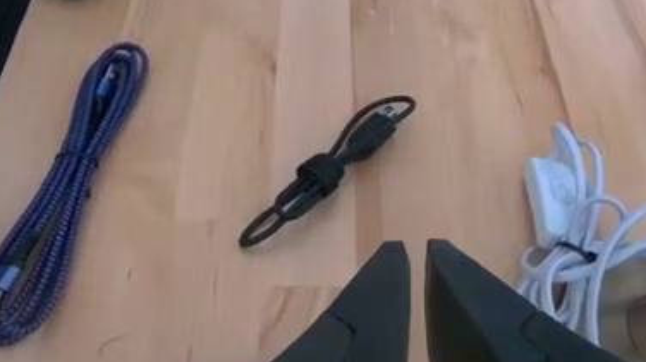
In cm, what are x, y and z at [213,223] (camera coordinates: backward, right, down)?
(-28.3, -5.4, 2.1)

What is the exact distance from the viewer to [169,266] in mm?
271

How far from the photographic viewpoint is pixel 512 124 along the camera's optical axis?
1.096ft

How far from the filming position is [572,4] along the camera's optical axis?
0.40 meters

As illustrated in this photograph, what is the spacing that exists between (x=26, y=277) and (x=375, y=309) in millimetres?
223

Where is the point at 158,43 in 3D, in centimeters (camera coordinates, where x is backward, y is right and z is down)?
(-34.0, -9.7, -8.3)

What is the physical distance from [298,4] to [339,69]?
0.201 ft

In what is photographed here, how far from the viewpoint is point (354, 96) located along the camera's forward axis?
0.33 metres

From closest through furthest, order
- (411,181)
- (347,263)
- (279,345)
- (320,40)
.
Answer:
(279,345), (347,263), (411,181), (320,40)

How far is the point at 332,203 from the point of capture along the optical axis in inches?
11.63

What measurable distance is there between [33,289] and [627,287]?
0.909 ft

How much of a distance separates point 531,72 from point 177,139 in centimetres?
22.8

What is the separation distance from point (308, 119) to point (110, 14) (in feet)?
0.46

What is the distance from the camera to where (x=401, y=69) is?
1.140 feet

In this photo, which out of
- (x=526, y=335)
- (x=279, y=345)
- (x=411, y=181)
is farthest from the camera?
(x=411, y=181)

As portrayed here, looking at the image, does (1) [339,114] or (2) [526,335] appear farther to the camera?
(1) [339,114]

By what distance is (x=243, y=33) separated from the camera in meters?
0.35

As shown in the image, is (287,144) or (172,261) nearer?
(172,261)

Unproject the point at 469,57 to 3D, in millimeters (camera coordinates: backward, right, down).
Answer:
(-360, 97, -82)

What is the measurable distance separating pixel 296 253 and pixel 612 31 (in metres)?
0.29

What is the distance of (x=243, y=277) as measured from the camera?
0.27 m

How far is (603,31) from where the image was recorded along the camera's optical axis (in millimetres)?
386
